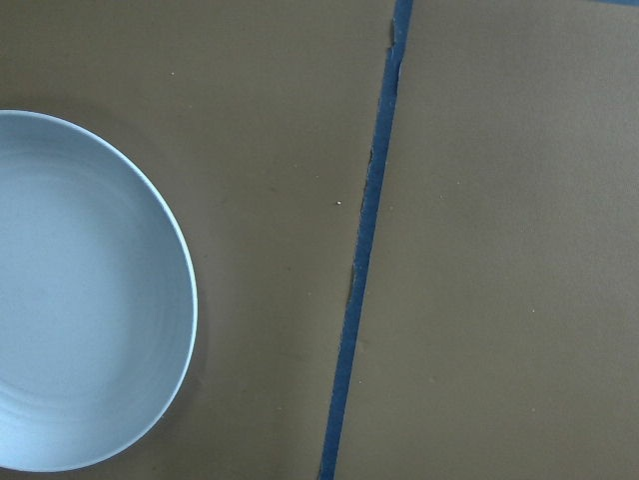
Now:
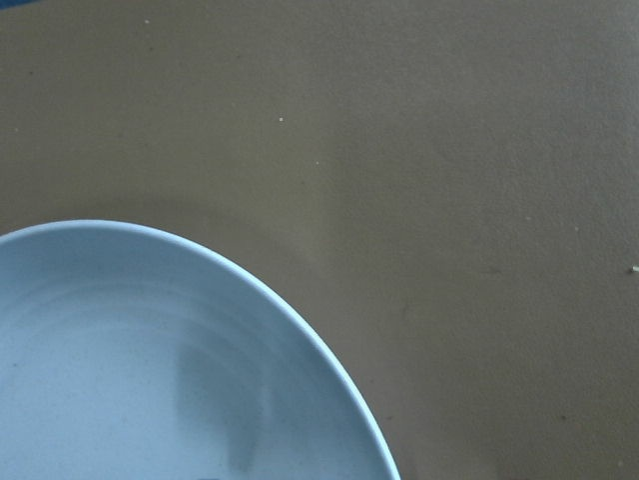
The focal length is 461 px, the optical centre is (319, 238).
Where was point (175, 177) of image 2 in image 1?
[100, 93]
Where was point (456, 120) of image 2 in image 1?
[271, 101]
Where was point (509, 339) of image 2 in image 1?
[272, 226]
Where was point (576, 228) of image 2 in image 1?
[317, 176]
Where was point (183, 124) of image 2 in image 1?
[110, 59]
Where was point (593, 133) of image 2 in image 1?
[338, 127]
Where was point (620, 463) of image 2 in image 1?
[309, 293]
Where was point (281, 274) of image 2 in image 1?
[158, 167]
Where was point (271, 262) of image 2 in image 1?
[153, 159]
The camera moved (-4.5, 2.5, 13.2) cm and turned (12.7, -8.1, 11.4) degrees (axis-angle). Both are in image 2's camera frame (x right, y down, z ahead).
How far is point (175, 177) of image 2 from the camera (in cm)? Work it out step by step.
Match in image 1: (100, 93)
Lens distortion: small
Without the rotation = (100, 93) rotated by (-12.7, 8.1, -11.4) degrees = (169, 239)
Disparity in y = 239 − 177 = 62 px
Pixels from centre = 239 − 238 = 1 px
Depth = (focal length × move down − pixels from centre × move ahead) / disparity = (461 × 2.5 − 1 × 13.2) / 62 = (1152.5 − 13.2) / 62 = 1139.3 / 62 = 18.4 cm
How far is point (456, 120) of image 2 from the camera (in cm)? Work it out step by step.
Match in image 1: (271, 101)
Lens distortion: small
Without the rotation = (271, 101) rotated by (-12.7, 8.1, -11.4) degrees = (322, 212)
Disparity in x = 322 − 456 = -134 px
Pixels from centre = 322 − 319 = 3 px
Depth = (focal length × move right − pixels from centre × move ahead) / disparity = (461 × (-4.5) − 3 × 13.2) / (-134) = (-2074.5 − 39.6) / (-134) = -2114.1 / (-134) = 15.8 cm
